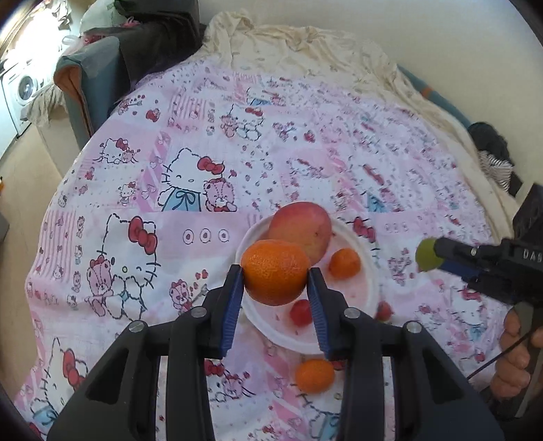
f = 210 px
Report the depth value at the white plate at <372, 273>.
=> 27.5 cm
In this picture, how far from the camera is the pink cartoon sheet at <190, 190>?
=> 26.7 cm
Between the surface at <307, 319> and the surface at <385, 108>, which is further from where the shot was taken?
=> the surface at <385, 108>
Figure out the depth difference between the surface at <385, 79> and the closer surface at <167, 108>
=> 60.3 cm
